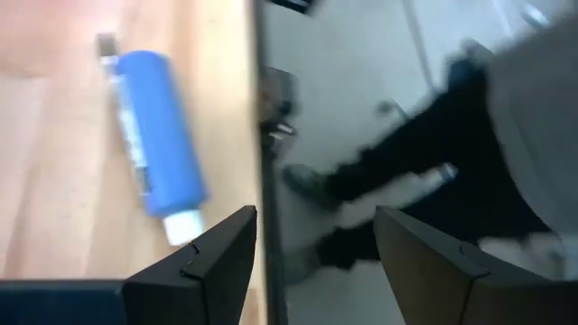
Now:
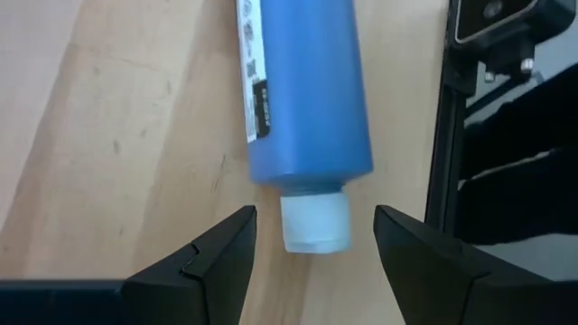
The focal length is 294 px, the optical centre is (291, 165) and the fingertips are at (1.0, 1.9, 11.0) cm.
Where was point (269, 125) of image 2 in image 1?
[151, 186]
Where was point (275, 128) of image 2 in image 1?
[154, 187]
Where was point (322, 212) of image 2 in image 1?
[187, 221]
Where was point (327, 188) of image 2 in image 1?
[187, 208]
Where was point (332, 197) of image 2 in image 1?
[191, 212]
